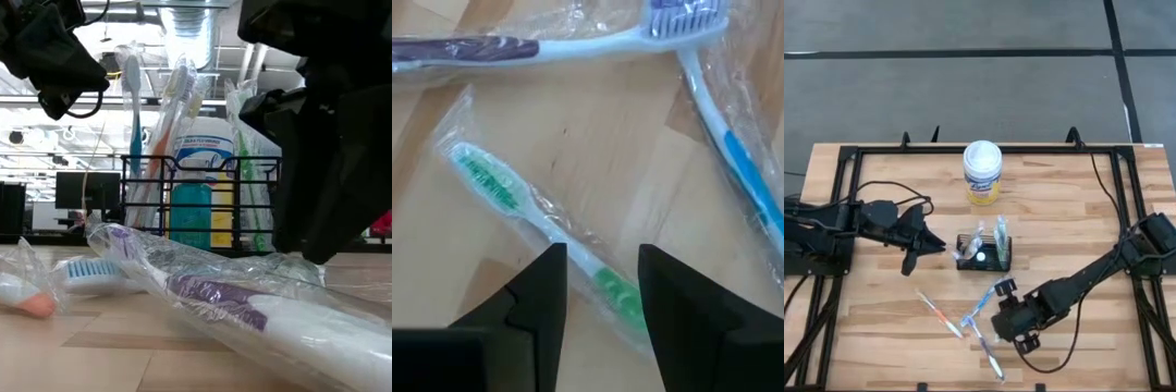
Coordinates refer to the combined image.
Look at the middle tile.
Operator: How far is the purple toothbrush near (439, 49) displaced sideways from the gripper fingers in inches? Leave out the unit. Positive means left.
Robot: 2.1
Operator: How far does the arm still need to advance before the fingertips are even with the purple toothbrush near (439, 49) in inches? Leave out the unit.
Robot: 1.2
